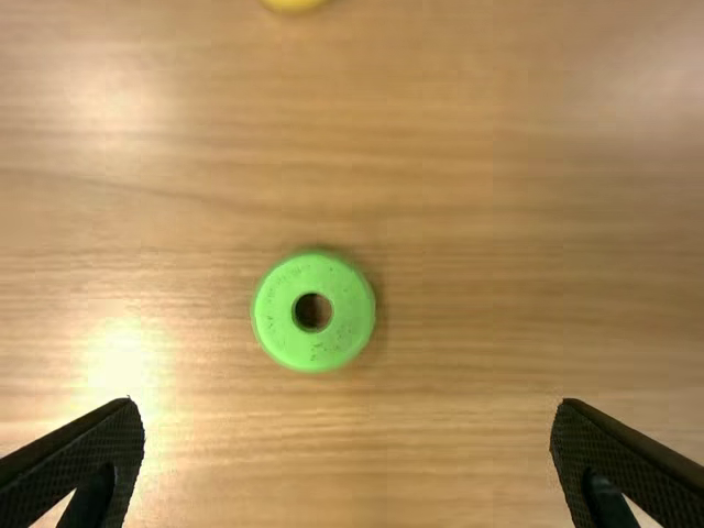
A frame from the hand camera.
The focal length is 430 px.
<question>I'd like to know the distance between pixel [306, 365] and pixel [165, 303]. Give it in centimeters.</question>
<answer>7.3 cm</answer>
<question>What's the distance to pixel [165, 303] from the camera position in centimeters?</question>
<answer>19.6 cm</answer>
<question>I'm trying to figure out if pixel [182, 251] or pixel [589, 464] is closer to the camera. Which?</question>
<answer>Pixel [589, 464]</answer>
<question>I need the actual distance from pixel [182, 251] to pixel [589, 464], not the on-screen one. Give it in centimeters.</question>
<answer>17.4 cm</answer>
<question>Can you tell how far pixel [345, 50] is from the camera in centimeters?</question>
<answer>20.2 cm</answer>
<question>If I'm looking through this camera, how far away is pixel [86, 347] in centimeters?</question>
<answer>19.5 cm</answer>
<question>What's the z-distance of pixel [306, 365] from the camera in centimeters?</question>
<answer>17.9 cm</answer>
